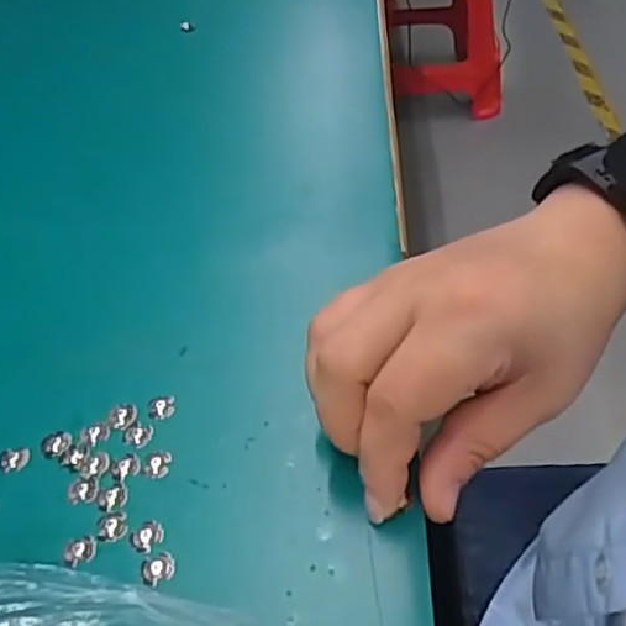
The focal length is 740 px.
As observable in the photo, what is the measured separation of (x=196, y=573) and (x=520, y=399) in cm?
11.8

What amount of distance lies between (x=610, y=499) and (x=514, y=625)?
0.624 ft

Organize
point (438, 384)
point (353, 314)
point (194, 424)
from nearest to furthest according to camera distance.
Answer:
point (438, 384)
point (353, 314)
point (194, 424)

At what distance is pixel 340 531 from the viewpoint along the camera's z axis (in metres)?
0.25

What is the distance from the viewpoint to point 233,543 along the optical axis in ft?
0.83

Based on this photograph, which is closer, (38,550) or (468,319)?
(468,319)

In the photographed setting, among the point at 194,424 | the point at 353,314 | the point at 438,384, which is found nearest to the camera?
the point at 438,384

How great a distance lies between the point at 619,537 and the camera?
0.27 m

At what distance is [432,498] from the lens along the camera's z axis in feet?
0.82

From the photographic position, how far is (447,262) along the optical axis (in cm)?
24.7

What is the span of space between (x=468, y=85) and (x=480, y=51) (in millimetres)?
82

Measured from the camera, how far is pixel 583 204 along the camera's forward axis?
0.28 metres

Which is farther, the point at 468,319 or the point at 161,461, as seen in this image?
the point at 161,461

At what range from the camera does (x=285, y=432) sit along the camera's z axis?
0.916 ft

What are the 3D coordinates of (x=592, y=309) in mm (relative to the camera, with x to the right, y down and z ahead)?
(98, -1, 251)

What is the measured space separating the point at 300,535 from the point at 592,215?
0.16 metres

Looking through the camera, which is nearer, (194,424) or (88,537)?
(88,537)

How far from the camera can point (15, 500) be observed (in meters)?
0.27

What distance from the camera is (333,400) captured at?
245 millimetres

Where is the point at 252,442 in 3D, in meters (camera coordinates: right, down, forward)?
(-0.021, 0.046, 0.277)

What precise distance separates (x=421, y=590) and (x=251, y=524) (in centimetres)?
5.9

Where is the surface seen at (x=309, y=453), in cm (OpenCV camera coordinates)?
(-0.1, 5.0, 27.3)

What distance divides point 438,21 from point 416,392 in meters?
1.87
